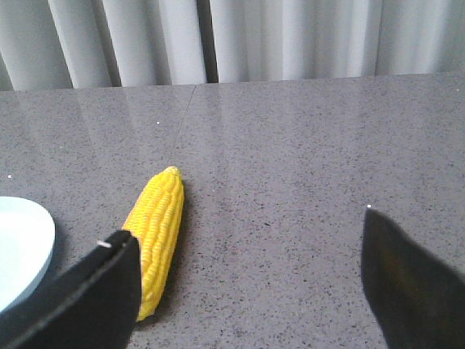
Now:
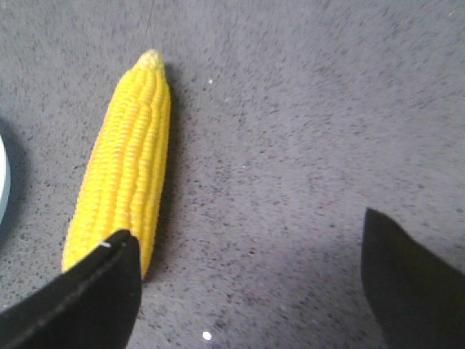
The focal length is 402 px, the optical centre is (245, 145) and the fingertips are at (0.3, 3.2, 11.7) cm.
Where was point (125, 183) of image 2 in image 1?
[149, 234]
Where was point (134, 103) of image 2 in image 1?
[160, 190]
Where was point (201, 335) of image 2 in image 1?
out of view
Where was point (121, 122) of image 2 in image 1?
[150, 200]
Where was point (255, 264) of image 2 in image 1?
[244, 308]
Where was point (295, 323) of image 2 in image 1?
[275, 348]
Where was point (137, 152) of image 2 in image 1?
[159, 217]
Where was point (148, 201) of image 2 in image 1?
[165, 250]
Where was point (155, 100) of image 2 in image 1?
[174, 190]
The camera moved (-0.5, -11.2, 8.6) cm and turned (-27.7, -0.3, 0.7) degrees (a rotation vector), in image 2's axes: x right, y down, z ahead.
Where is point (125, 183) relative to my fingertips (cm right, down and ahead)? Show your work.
Match in image 1: (149, 234)
Lens distortion: small
Without the rotation = (149, 234) rotated by (27.7, 0.3, -0.7) degrees = (150, 37)
Disparity in y = 37 - 183 = -146 px
Pixels from centre = 37 - 145 = -108 px
Depth = (focal length · move down - pixels from centre · move ahead) / disparity = (402 · (-11.2) - (-108) · 8.6) / (-146) = (-4502.4 - (-928.8)) / (-146) = -3573.6 / (-146) = 24.5 cm
Right of the camera = (x - centre x) · depth / focal length = (125 - 245) · 24.5 / 402 = -7.3 cm
Down from the camera = (y - centre y) · depth / focal length = (183 - 145) · 24.5 / 402 = 2.3 cm
Offset = (right, down, depth) - fingertips = (-7.3, 2.3, 24.5) - (0.3, 3.2, 11.7) = (-7.6, -0.9, 12.8) cm
Is that point where the fingertips would close? no
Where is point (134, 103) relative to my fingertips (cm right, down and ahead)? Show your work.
Match in image 1: (160, 190)
Lens distortion: small
Without the rotation = (160, 190) rotated by (27.7, 0.3, -0.7) degrees = (156, -11)
Disparity in y = -11 - 103 = -114 px
Pixels from centre = -11 - 145 = -156 px
Depth = (focal length · move down - pixels from centre · move ahead) / disparity = (402 · (-11.2) - (-156) · 8.6) / (-114) = (-4502.4 - (-1341.6)) / (-114) = -3160.8 / (-114) = 27.7 cm
Right of the camera = (x - centre x) · depth / focal length = (134 - 245) · 27.7 / 402 = -7.6 cm
Down from the camera = (y - centre y) · depth / focal length = (103 - 145) · 27.7 / 402 = -2.9 cm
Offset = (right, down, depth) - fingertips = (-7.6, -2.9, 27.7) - (0.3, 3.2, 11.7) = (-7.9, -6.1, 16.0) cm
Is that point where the fingertips would close? no
